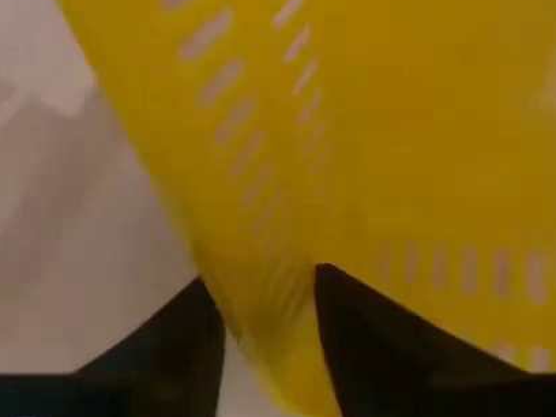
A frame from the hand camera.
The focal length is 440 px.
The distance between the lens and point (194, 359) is 62mm.
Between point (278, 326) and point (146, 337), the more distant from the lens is point (278, 326).
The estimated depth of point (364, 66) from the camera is 127mm.
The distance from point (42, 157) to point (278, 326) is 80mm.
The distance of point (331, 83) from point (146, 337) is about 89mm.
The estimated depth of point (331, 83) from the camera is 127mm.
